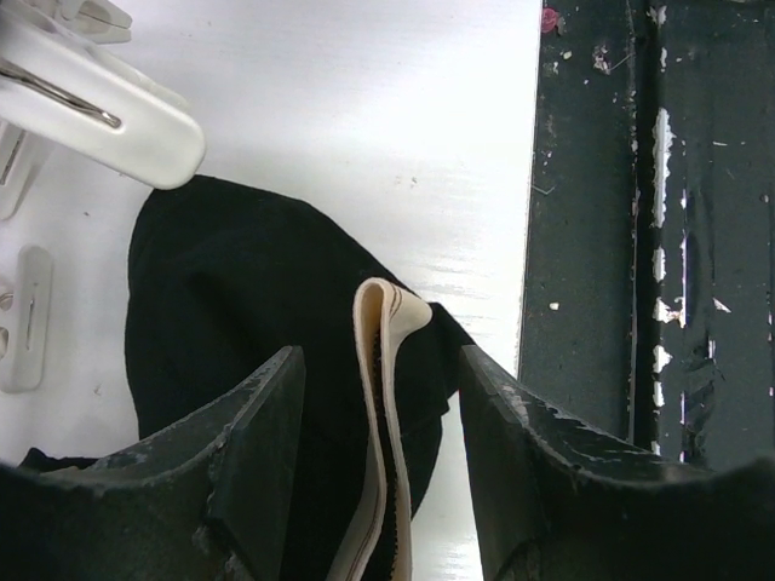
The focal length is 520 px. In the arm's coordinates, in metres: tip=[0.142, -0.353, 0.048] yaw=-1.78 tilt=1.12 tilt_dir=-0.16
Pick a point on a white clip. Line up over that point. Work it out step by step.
White clip: pixel (6, 305)
Going straight down, the gripper lands at: (380, 357)
Gap right in the picture: about -0.149 m
Gap up in the picture: about 0.026 m
Picture right, in the arm's axes = (cos(yaw), sin(yaw)) = (cos(-1.78), sin(-1.78)) = (-0.208, -0.978)
Picture up, in the arm's axes = (-sin(yaw), cos(yaw)) = (0.978, -0.208)
Move = gap right * picture right + gap up * picture up = -0.149 * (-0.208, -0.978) + 0.026 * (0.978, -0.208) = (0.056, 0.140) m
Goal = tip + move = (0.142, -0.353) + (0.056, 0.140) = (0.198, -0.213) m
Length of the move = sqrt(0.056^2 + 0.140^2) = 0.151 m
Lined up already (within 0.02 m)? 0.151 >= 0.02, so no
